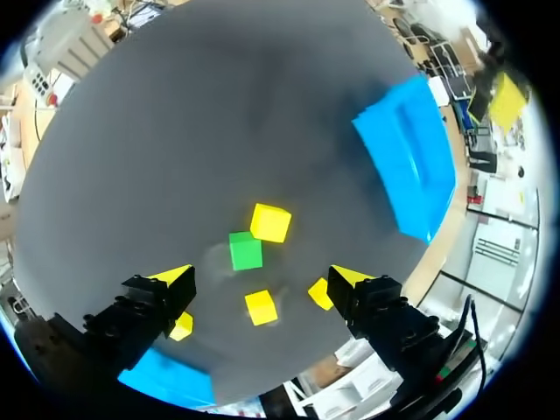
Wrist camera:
What depth does the camera see the green cube seen at column 246, row 250 at?
=> 0.171m
What depth would a depth sensor at the camera report for the point at column 241, row 176?
=> 0.186m
does the point at column 302, row 89 sit further than 0.08m away from the lens
=> Yes
Does the point at column 371, row 248 or the point at column 207, row 263 sit farther from the camera?
=> The point at column 371, row 248
Now find how far the point at column 244, row 175 is from the point at column 371, row 248.
=> 0.209m
I'm wondering how far the point at column 227, row 129 is from the green cube seen at column 246, row 250.
=> 0.123m
